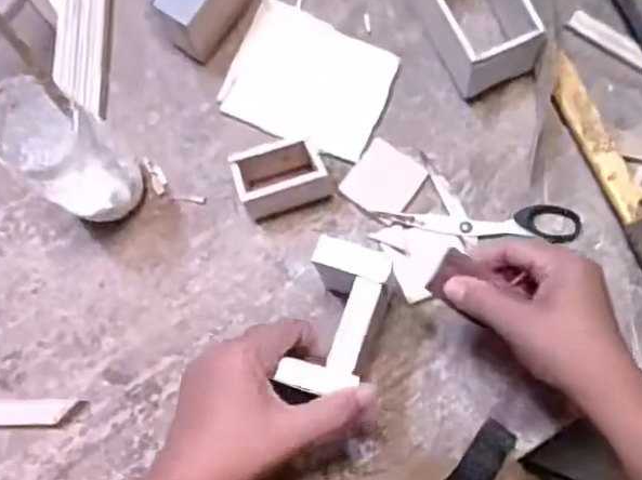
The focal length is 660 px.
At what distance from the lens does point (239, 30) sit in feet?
1.845

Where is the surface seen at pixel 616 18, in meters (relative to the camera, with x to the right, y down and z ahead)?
(0.235, -0.173, 0.528)

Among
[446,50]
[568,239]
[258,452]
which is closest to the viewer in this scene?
[258,452]

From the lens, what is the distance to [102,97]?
22.17 inches

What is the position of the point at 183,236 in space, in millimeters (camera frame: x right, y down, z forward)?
(-100, 1, 529)

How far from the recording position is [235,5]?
560 mm

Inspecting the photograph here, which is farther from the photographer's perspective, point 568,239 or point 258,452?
point 568,239

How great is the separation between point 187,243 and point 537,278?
270 millimetres

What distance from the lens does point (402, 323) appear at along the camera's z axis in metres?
0.487

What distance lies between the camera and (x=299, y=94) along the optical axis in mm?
546

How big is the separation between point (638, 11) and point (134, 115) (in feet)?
1.314

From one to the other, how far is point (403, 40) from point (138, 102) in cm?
21.0

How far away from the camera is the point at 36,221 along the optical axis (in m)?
0.546

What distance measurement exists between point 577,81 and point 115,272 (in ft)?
1.237

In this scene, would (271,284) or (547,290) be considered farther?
(271,284)

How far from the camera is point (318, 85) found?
1.796ft

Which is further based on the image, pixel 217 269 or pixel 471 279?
pixel 217 269

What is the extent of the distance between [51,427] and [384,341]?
0.819ft

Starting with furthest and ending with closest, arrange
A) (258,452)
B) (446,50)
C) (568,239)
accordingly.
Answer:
(446,50) → (568,239) → (258,452)

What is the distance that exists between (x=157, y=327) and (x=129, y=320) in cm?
2.1

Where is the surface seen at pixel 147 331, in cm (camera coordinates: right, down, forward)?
(-12.5, 7.1, 51.2)

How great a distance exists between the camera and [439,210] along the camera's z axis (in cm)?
50.6

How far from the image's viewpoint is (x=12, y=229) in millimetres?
545
